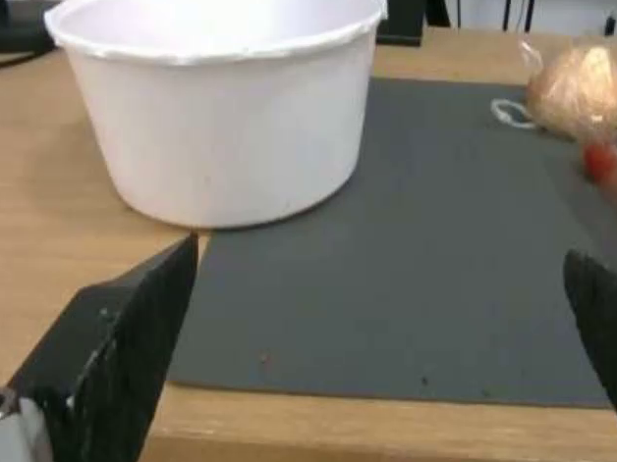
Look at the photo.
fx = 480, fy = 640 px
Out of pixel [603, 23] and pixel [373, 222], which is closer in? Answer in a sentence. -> That would be pixel [373, 222].
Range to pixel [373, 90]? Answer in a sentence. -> It's about 516 mm away.
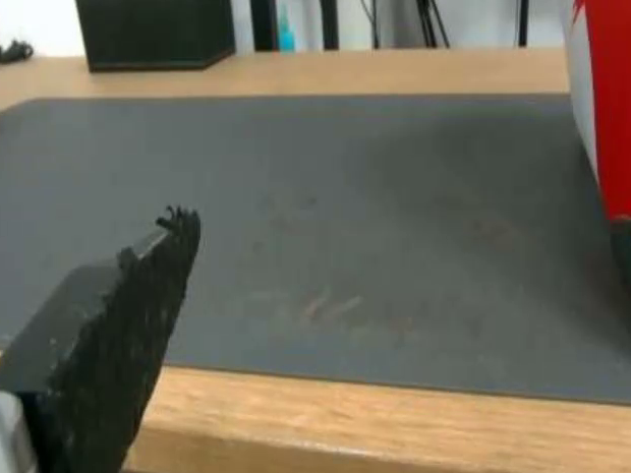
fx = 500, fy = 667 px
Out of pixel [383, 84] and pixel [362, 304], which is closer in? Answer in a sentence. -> That would be pixel [362, 304].
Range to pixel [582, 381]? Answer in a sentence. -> It's about 209 mm away.
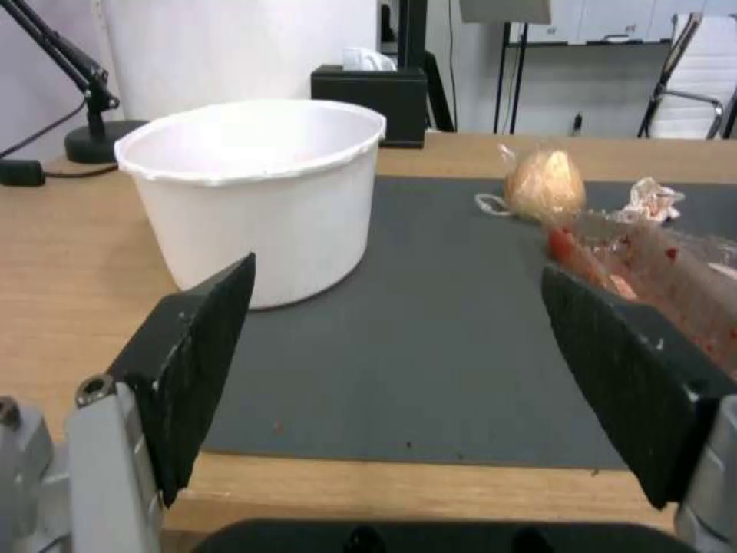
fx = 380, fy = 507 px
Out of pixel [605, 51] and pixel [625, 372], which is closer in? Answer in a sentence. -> That would be pixel [625, 372].
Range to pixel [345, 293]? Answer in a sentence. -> It's about 318 mm away.
